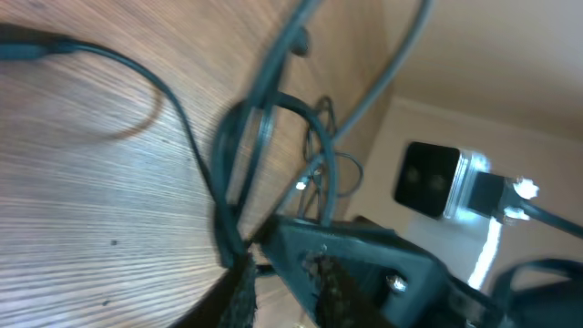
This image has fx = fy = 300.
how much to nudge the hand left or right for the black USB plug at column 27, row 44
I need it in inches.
Left by 5.4 inches.
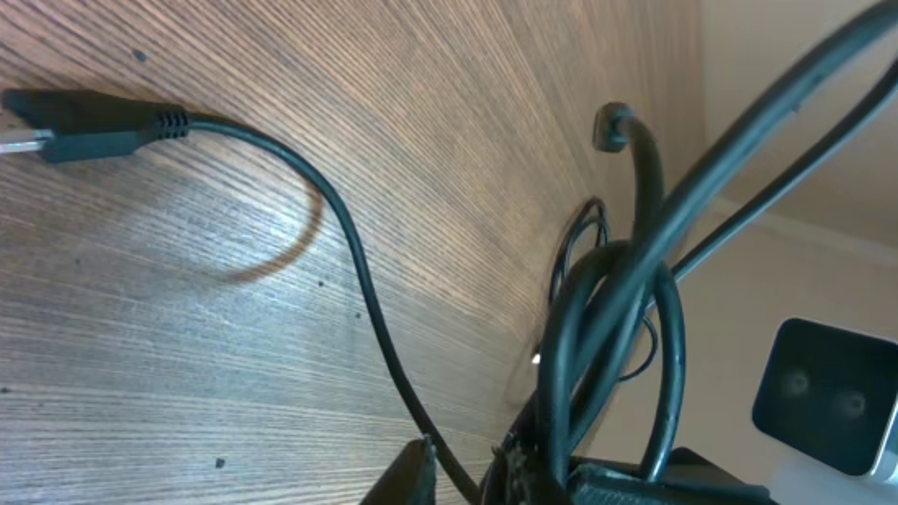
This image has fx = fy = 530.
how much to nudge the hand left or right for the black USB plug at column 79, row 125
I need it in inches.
Left by 4.2 inches.
